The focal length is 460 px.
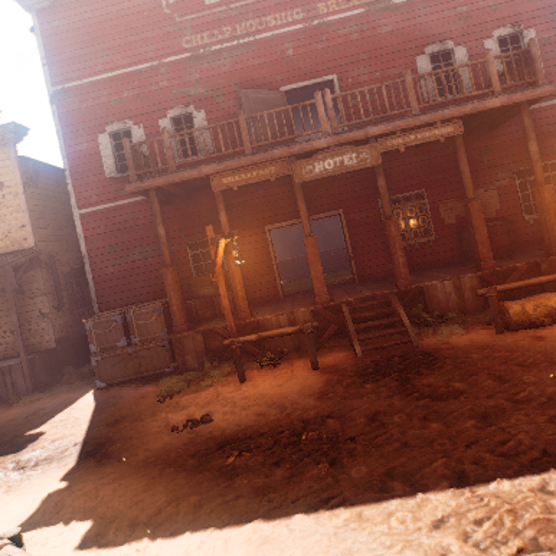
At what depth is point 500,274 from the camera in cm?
1125

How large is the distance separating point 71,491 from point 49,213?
11.9 meters

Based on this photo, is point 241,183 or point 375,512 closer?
point 375,512

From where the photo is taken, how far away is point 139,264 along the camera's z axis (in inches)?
565

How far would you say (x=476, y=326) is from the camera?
10.1 meters

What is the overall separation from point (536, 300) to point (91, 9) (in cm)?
1483

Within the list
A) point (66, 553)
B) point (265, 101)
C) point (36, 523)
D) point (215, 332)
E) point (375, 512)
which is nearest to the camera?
point (375, 512)

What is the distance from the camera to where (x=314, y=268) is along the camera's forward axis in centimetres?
1133

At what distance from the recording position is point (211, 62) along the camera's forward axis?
13806 millimetres

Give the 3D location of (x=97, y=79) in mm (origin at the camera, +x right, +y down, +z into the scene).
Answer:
(-5710, -6266, 14001)

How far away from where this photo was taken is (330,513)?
4.46 meters

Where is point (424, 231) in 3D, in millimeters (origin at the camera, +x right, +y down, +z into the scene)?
(4415, -1456, 14038)

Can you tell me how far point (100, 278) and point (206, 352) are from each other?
511cm

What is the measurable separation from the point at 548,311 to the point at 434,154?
251 inches

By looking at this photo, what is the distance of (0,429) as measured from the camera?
9.99 m

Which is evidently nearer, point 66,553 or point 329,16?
point 66,553

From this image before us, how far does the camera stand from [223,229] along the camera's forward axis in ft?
37.5

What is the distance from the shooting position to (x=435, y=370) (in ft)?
25.7

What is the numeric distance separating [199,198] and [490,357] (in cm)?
946

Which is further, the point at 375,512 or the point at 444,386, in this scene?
the point at 444,386

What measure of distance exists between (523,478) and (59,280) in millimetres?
14823

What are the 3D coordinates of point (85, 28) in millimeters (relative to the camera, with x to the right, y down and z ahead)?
(-6084, -7915, 13914)

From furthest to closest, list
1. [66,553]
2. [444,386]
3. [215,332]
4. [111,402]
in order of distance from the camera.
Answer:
[215,332]
[111,402]
[444,386]
[66,553]
